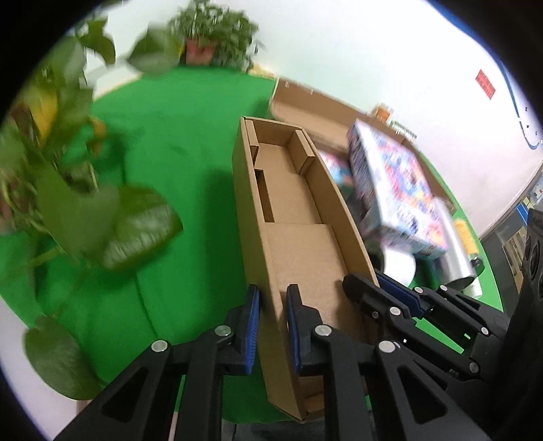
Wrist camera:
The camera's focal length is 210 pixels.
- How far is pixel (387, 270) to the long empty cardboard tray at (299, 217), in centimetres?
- Roughly 11.0cm.
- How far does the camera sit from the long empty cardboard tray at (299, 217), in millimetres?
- Roughly 192mm.
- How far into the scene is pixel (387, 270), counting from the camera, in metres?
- Roughly 0.193m.
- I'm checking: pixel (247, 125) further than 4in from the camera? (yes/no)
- Yes.
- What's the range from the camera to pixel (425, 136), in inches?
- Roughly 36.3in.
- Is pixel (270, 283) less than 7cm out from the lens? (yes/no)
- No.
